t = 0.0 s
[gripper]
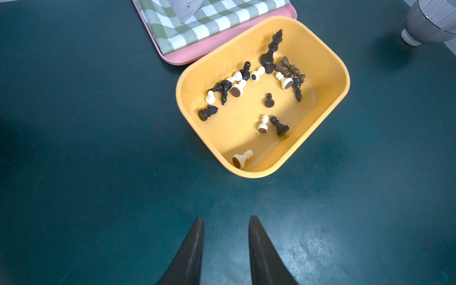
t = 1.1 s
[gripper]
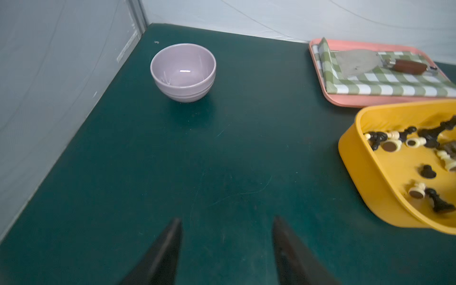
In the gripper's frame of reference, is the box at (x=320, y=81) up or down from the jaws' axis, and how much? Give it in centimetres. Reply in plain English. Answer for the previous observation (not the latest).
Looks like 4.6 centimeters up.
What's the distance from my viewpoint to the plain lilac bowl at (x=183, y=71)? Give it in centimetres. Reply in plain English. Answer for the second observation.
It's roughly 34.1 centimeters from the lens.
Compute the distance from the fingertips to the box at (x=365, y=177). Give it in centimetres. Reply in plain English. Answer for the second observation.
That's about 23.0 centimeters.
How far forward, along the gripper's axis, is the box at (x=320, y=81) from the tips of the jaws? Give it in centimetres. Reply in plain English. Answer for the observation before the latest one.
22.7 centimeters.
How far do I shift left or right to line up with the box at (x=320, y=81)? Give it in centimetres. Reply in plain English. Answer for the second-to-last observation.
Best guess: 16.5 centimeters right.
